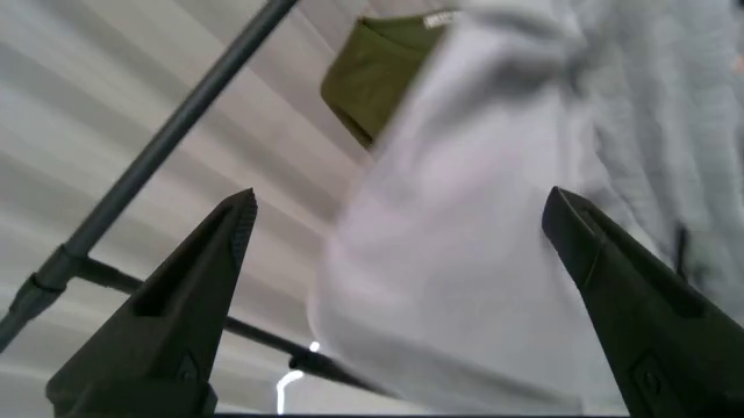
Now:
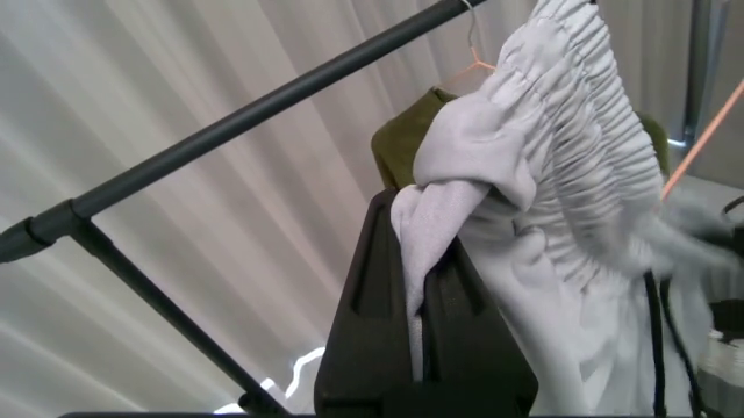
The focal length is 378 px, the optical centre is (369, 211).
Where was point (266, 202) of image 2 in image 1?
[247, 184]
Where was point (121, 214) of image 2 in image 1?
[115, 241]
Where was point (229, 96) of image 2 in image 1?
[170, 94]
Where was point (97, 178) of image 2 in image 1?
[77, 217]
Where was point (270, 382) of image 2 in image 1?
[313, 343]
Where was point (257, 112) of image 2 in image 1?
[198, 102]
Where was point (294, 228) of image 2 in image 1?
[282, 199]
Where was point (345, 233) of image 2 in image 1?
[332, 188]
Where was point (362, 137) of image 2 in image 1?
[314, 90]
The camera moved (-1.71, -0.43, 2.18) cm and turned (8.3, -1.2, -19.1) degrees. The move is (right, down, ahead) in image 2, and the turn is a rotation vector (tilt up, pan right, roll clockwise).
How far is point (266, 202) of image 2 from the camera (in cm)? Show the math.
Same point in image 1: (247, 184)
Lens distortion: small
Without the rotation = (247, 184) rotated by (-8.3, 1.2, 19.1) degrees = (263, 201)
Parallax in x = 263 - 266 = -3 px, too small to triangulate
Depth ≈ 120.9 cm
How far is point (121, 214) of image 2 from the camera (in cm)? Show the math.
Same point in image 1: (115, 241)
Lens distortion: small
Without the rotation = (115, 241) rotated by (-8.3, 1.2, 19.1) degrees = (120, 211)
Parallax in y = 211 - 214 = -3 px, too small to triangulate
Depth ≈ 105.7 cm
